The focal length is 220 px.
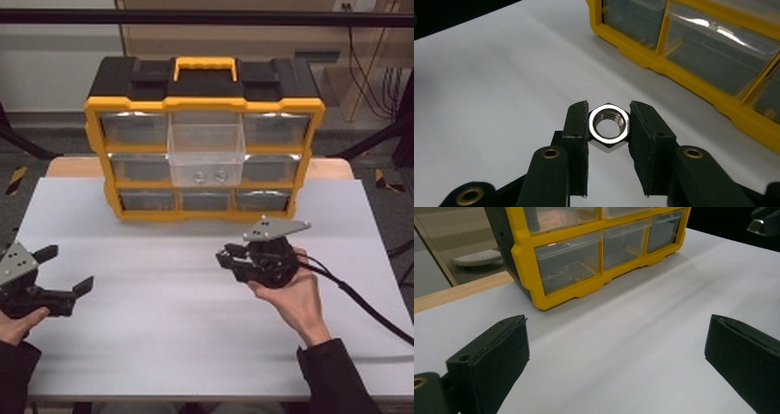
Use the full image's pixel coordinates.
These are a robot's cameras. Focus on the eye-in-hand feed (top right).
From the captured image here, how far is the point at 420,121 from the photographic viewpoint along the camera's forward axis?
0.274 meters

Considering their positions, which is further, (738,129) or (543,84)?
(543,84)

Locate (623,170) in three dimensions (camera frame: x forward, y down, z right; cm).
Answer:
(22.7, 7.0, 2.8)

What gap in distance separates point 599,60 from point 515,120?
157 millimetres

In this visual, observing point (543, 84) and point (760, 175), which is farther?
point (543, 84)

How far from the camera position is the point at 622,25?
0.332 meters

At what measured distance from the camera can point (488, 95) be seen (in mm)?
300

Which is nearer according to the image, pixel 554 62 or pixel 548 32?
pixel 554 62

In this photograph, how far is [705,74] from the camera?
26.7 centimetres

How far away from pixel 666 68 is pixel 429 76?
1.178ft

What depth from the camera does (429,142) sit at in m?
0.253

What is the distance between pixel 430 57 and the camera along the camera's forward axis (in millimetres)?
362

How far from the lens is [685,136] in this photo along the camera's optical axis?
0.250 metres

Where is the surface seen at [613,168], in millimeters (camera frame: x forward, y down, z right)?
(228, 69, 18)

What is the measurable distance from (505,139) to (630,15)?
0.237 meters

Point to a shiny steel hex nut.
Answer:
(609, 124)

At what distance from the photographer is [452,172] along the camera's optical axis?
0.228 meters

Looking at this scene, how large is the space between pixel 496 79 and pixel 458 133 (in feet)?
0.321
